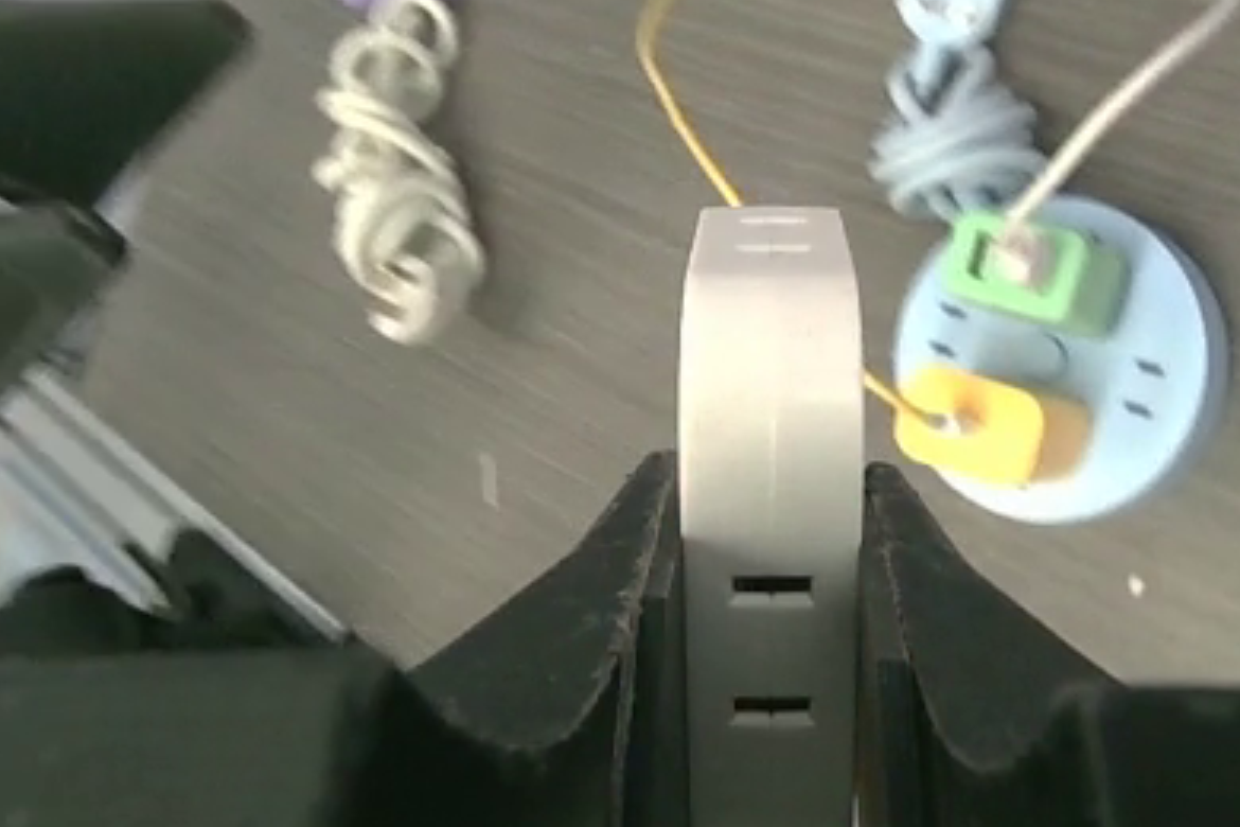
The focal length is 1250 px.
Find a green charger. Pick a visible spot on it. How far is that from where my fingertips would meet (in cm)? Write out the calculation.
Where the fingertips would meet: pixel (782, 486), depth ≈ 14.9 cm
Green charger: pixel (1044, 275), depth ≈ 33.3 cm
Forward = object depth - fingertip depth = 33.3 - 14.9 = 18.4 cm
Right of the fingertips ≈ 6.7 cm
Down from the fingertips ≈ -3.4 cm
Distance = √(forward² + right² + down²) = √(18.4² + 6.7² + (-3.4)²) = 19.9 cm
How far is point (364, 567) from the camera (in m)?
0.569
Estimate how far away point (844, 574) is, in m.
0.115
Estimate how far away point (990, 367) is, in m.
0.390
